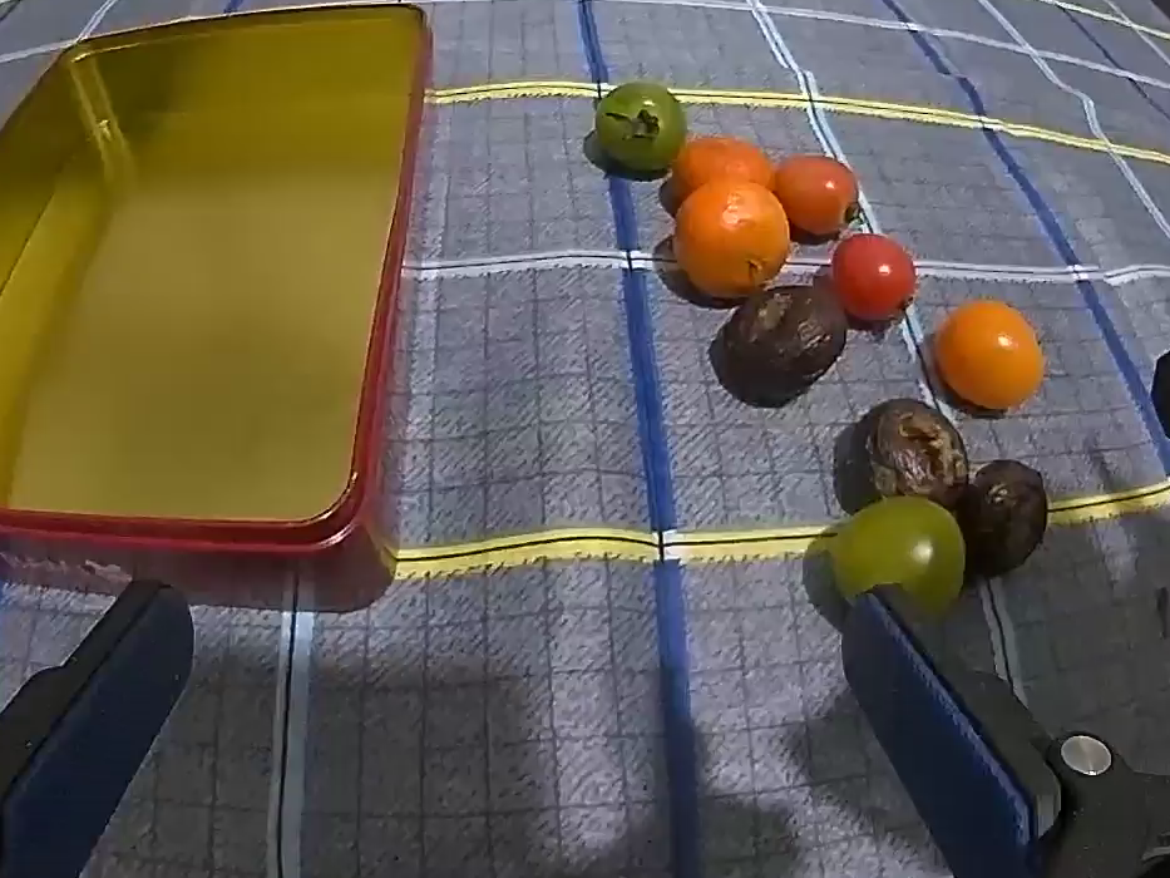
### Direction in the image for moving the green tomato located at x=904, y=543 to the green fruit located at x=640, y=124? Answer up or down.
Up.

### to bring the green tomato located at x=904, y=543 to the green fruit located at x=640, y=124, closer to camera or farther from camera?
Farther.

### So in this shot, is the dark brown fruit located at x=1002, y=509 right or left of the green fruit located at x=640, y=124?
Right.

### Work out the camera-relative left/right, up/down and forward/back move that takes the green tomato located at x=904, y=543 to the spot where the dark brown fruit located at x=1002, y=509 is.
Right by 40mm, up by 4mm, forward by 11mm.

